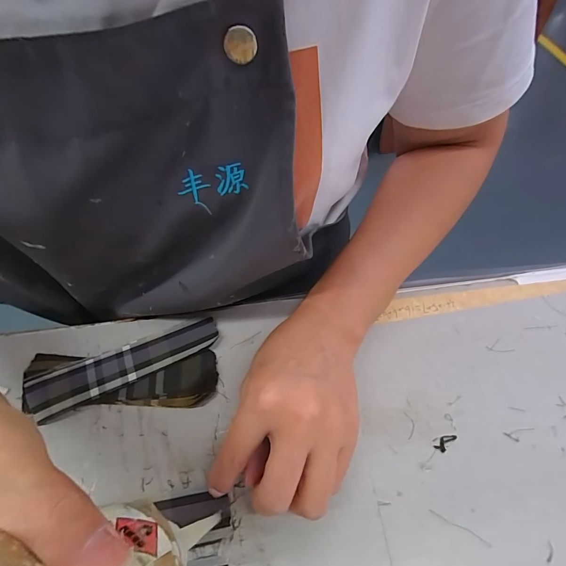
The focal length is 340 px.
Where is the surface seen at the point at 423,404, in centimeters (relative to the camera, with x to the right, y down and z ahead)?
(10.0, 8.6, 24.2)

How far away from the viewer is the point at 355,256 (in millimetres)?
254

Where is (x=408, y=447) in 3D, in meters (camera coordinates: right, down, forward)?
(0.085, 0.111, 0.229)

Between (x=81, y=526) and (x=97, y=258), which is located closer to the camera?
(x=81, y=526)

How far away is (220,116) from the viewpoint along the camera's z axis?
6.82 inches

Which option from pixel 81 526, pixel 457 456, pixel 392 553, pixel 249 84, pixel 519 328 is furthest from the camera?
pixel 519 328

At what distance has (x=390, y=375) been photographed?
0.254m

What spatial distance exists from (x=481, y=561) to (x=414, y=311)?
0.160 meters

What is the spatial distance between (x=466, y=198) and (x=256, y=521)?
28.4 centimetres

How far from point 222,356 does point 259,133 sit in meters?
0.165

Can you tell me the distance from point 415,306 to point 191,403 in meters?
0.191

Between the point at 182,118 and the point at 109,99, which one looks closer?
the point at 109,99

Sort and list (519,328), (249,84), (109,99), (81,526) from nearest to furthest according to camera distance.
(81,526) < (109,99) < (249,84) < (519,328)

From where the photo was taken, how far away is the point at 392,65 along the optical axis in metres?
0.190

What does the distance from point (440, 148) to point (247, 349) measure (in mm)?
221

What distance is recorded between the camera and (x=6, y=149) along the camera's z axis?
15.4 cm

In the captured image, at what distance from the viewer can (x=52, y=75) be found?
0.134 m

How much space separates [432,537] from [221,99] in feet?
0.898

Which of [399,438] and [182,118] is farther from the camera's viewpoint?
[399,438]

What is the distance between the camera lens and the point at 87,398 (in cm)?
24.7

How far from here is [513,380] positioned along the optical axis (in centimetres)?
24.7

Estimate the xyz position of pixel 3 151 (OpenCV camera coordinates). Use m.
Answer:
(-0.128, -0.060, 0.156)

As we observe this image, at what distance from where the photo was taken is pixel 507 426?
230 millimetres
